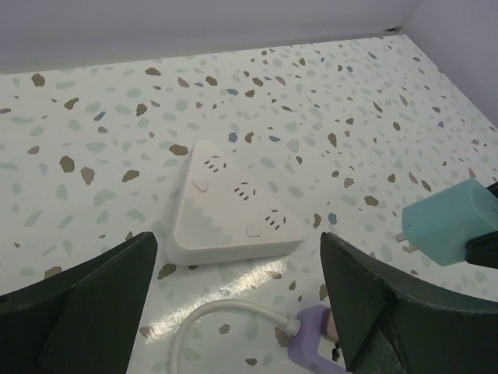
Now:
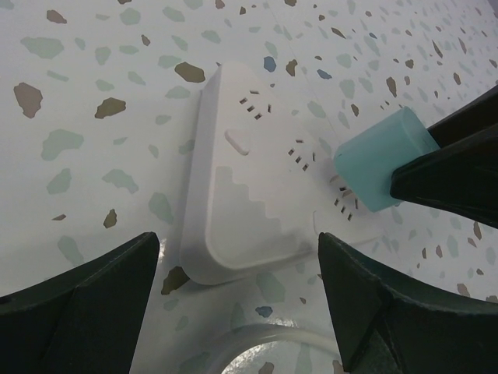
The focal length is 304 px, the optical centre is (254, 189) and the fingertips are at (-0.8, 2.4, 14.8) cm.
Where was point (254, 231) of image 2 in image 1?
[204, 232]
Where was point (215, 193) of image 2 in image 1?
[182, 212]
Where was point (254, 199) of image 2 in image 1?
[206, 215]
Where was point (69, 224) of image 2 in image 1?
[107, 239]
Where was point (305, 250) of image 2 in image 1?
[238, 244]
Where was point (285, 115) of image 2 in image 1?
[235, 168]
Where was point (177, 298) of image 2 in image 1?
[167, 281]
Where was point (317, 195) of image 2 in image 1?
[252, 214]
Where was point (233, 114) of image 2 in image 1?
[198, 170]
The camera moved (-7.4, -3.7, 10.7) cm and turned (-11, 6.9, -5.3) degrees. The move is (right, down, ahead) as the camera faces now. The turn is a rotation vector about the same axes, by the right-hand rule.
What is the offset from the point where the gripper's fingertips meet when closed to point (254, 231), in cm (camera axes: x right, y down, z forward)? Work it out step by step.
In image 1: (204, 232)
Lens distortion: small
With the camera's turn undone = (204, 232) rotated by (11, -6.9, 5.3) degrees = (165, 167)
Disparity in x = 165 - 254 = -89 px
Pixels from centre = 165 - 254 = -89 px
Depth = (focal length · move right - pixels from centre · move ahead) / disparity = (304 · (-7.4) - (-89) · 10.7) / (-89) = (-2249.6 - (-952.3)) / (-89) = -1297.3 / (-89) = 14.6 cm
Right of the camera = (x - centre x) · depth / focal length = (254 - 254) · 14.6 / 304 = 0.0 cm
Down from the camera = (y - centre y) · depth / focal length = (231 - 189) · 14.6 / 304 = 2.0 cm
From the fingertips = (right, down, depth) - fingertips = (0.0, 2.0, 14.6) - (-0.8, 2.4, 14.8) = (0.8, -0.4, -0.2) cm
Between the fingers? yes
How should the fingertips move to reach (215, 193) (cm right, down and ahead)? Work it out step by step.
In image 1: (182, 212)
Lens distortion: small
With the camera's turn undone = (182, 212) rotated by (11, -6.9, 5.3) degrees = (142, 144)
Disparity in x = 142 - 215 = -73 px
Pixels from centre = 142 - 254 = -112 px
Depth = (focal length · move right - pixels from centre · move ahead) / disparity = (304 · (-7.4) - (-112) · 10.7) / (-73) = (-2249.6 - (-1198.4)) / (-73) = -1051.2 / (-73) = 14.4 cm
Right of the camera = (x - centre x) · depth / focal length = (215 - 254) · 14.4 / 304 = -1.8 cm
Down from the camera = (y - centre y) · depth / focal length = (193 - 189) · 14.4 / 304 = 0.2 cm
From the fingertips = (right, down, depth) - fingertips = (-1.8, 0.2, 14.4) - (-0.8, 2.4, 14.8) = (-1.0, -2.2, -0.4) cm
Between the fingers? maybe
